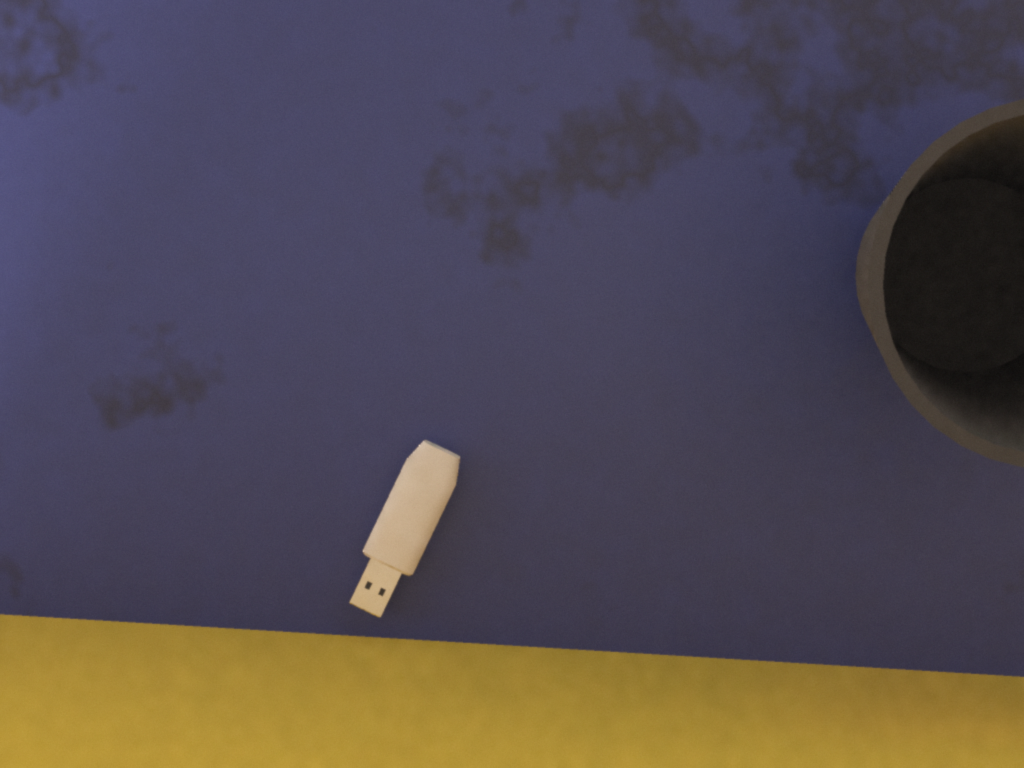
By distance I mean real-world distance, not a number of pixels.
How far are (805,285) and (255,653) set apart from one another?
0.16 m

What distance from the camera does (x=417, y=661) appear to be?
0.65 metres

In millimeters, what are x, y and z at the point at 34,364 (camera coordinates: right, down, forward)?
(-113, -5, 676)

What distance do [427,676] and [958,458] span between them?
14.2cm

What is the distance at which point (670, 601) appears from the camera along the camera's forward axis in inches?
26.72

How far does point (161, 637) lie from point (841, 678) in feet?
0.52

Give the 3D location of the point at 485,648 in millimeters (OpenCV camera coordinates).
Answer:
(-6, 62, 672)

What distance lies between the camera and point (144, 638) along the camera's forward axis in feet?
2.15

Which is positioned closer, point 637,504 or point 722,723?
point 722,723

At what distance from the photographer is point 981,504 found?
67.7cm

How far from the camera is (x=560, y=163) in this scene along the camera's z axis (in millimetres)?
673

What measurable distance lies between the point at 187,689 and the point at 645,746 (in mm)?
99

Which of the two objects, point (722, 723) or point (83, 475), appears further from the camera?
point (83, 475)

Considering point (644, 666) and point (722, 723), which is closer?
point (722, 723)

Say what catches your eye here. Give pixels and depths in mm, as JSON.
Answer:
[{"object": "plug", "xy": [406, 523], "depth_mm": 665}]

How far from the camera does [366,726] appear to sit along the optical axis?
0.56 m

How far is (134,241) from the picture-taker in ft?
2.21

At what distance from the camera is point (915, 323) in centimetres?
67.1
